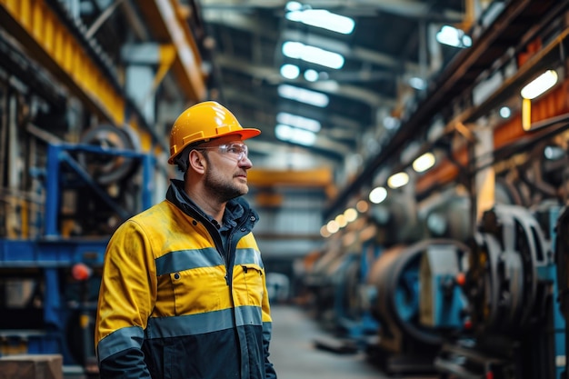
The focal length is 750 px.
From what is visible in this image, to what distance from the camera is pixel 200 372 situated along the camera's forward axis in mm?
2396

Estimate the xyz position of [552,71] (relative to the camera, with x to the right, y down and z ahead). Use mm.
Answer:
(2096, -925, 5844)

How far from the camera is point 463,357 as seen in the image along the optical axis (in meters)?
7.48

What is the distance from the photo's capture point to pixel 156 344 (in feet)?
7.84

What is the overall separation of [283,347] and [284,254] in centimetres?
1946

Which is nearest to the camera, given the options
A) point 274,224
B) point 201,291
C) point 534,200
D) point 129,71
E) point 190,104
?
point 201,291

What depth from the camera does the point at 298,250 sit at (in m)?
33.5

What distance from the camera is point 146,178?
7.74 meters

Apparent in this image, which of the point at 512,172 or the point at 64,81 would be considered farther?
the point at 512,172

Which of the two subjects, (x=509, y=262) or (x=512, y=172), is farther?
(x=512, y=172)

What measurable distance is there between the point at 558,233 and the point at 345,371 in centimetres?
629

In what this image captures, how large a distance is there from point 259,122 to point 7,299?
19315 millimetres

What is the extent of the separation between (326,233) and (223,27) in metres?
11.9

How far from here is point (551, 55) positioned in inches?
253

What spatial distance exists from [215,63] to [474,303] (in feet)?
42.1

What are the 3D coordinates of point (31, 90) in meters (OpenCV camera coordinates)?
(-3.93, -1.54, 11.58)

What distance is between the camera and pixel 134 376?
2.22 m

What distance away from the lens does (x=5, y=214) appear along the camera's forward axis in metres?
10.6

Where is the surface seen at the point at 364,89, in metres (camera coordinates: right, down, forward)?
(2.33, -2.94, 21.91)

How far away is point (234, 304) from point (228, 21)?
55.5 ft

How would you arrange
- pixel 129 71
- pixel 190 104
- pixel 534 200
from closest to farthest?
1. pixel 534 200
2. pixel 129 71
3. pixel 190 104

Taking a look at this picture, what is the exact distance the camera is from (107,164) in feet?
26.9

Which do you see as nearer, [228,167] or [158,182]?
[228,167]
